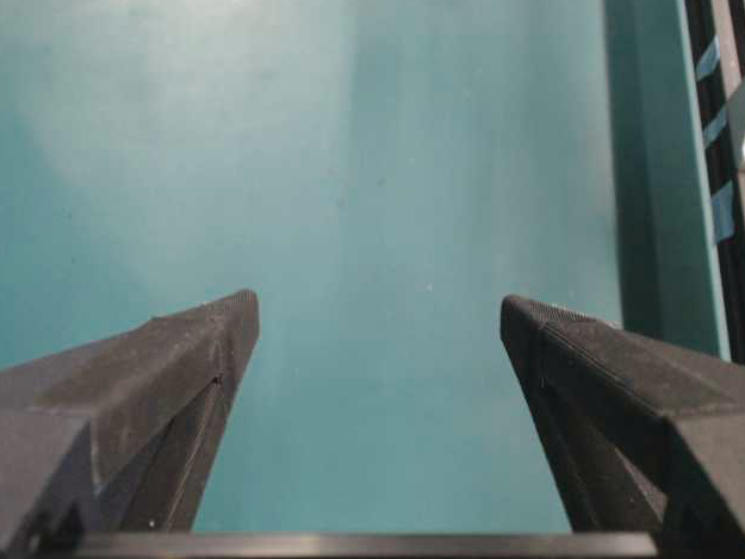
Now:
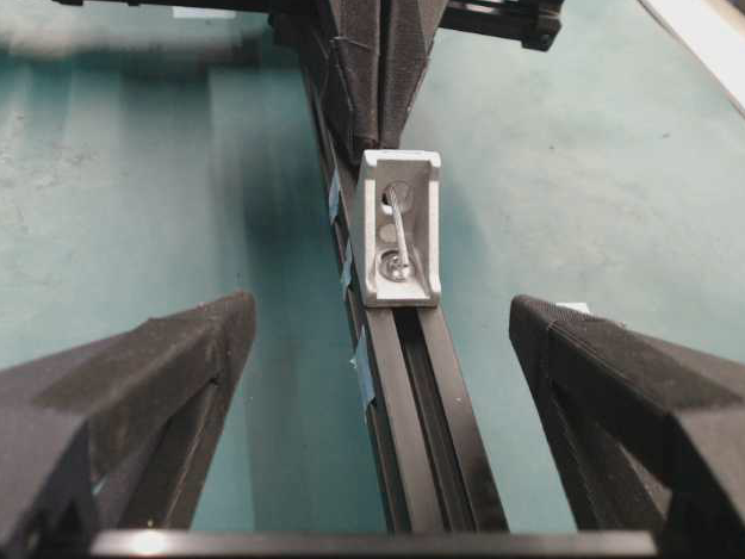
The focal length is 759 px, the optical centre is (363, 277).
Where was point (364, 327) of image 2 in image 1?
[731, 182]
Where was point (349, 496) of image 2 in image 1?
[687, 297]
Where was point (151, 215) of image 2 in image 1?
[539, 44]
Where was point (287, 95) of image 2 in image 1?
out of view
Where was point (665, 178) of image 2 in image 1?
out of view
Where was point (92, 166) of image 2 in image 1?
out of view
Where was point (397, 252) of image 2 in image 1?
out of view
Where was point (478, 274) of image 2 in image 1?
out of view
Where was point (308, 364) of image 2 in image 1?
[661, 192]
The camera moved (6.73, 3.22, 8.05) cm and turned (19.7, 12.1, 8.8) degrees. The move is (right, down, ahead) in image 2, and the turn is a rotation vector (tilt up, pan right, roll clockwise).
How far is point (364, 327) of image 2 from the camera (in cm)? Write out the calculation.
Same point in image 1: (731, 182)
Lens distortion: small
Without the rotation = (731, 182) rotated by (-19.7, -12.1, -8.8) degrees = (552, 403)
Shift in x = 552 - 364 = 188 px
Pixels from centre = 552 - 363 = 189 px
Depth = (focal length · move right - pixels from centre · move ahead) / shift = (759 · 6.73 - 189 · 8.05) / 188 = (5108.07 - 1521.45) / 188 = 3586.62 / 188 = 19.1 cm
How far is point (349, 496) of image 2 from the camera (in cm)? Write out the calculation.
Same point in image 1: (687, 297)
Lens distortion: small
Without the rotation = (687, 297) rotated by (-19.7, -12.1, -8.8) degrees = (542, 522)
Shift in x = 542 - 349 = 193 px
Pixels from centre = 542 - 363 = 179 px
Depth = (focal length · move right - pixels from centre · move ahead) / shift = (759 · 6.73 - 179 · 8.05) / 193 = (5108.07 - 1440.95) / 193 = 3667.12 / 193 = 19.0 cm
